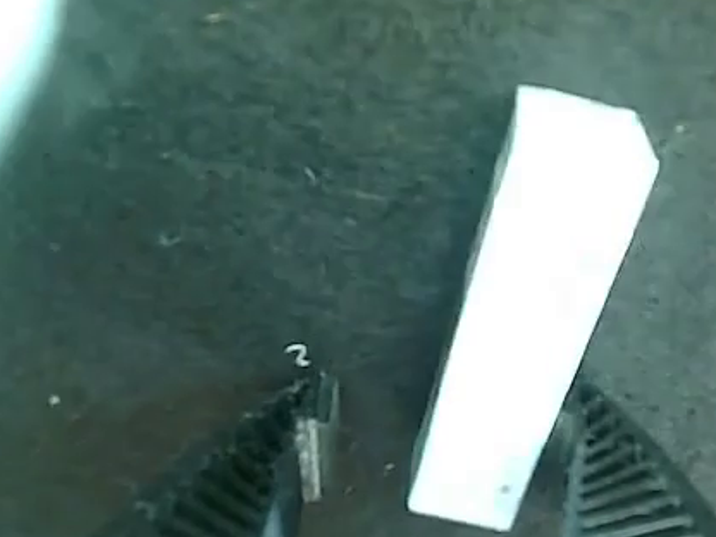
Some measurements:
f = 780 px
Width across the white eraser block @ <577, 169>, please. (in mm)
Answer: 19 mm
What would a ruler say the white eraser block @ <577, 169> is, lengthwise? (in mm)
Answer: 73 mm
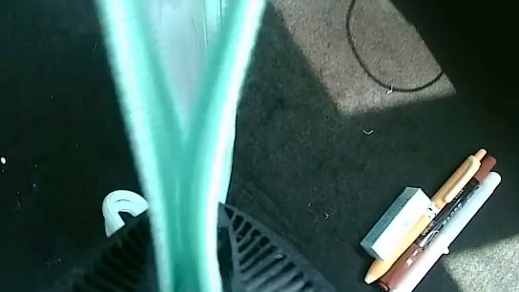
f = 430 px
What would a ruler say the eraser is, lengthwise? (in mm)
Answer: 67 mm
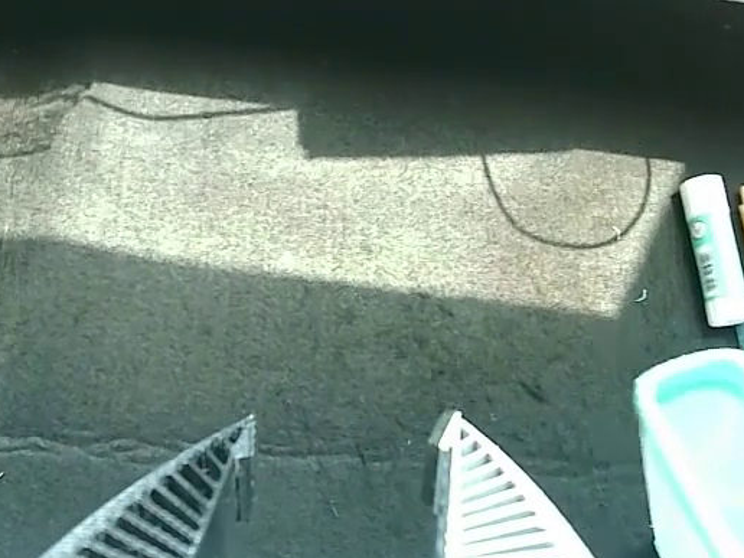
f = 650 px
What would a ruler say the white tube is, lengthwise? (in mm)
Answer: 78 mm
